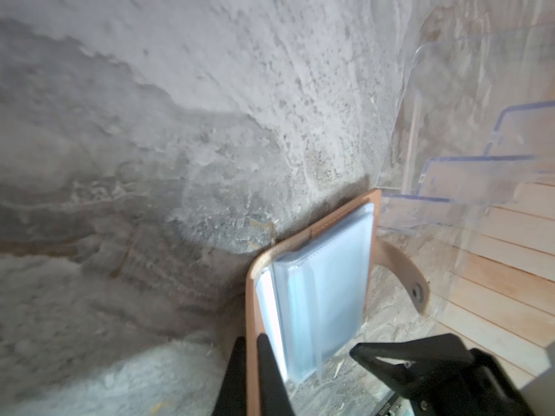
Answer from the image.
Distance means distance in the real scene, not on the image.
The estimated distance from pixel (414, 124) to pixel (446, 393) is 189 mm.
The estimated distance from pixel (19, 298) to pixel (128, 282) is 25 mm.
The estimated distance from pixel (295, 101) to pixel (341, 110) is 31 mm.
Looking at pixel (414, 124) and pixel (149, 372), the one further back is pixel (414, 124).
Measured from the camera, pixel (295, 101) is 93 mm away.
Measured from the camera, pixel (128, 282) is 68 mm away.
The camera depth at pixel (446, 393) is 190 mm.
